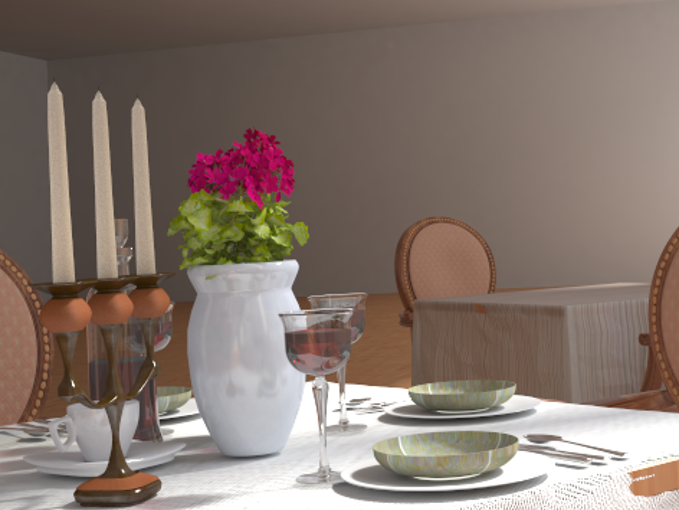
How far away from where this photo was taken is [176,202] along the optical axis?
20400 mm

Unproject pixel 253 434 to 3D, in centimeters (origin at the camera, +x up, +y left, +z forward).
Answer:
(-16, 8, 116)

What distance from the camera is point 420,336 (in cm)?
378

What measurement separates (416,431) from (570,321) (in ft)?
6.21

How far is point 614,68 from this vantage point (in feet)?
59.3

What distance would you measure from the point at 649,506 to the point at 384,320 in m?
12.1

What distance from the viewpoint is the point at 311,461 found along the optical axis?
3.74 ft

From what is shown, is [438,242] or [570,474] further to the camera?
[438,242]

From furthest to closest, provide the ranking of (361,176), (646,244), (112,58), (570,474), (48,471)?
(112,58), (361,176), (646,244), (48,471), (570,474)

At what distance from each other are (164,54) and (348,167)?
3584 mm

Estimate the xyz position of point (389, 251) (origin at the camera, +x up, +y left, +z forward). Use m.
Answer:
(0.06, -0.75, 19.27)

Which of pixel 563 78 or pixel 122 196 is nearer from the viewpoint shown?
pixel 563 78

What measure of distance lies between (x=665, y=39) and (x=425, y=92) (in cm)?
362

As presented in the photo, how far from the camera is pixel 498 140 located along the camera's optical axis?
61.2 ft

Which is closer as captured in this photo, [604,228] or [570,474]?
[570,474]

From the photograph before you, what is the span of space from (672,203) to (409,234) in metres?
14.2

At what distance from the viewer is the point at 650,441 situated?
1.13 metres

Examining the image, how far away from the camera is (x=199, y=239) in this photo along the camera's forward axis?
45.5 inches

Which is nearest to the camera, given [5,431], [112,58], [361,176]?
[5,431]

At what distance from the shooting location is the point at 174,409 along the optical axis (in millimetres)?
1524

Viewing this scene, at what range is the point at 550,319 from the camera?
3177 mm

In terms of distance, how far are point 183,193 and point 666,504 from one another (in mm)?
19535

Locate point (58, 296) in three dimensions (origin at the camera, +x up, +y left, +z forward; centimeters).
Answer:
(-3, 20, 95)
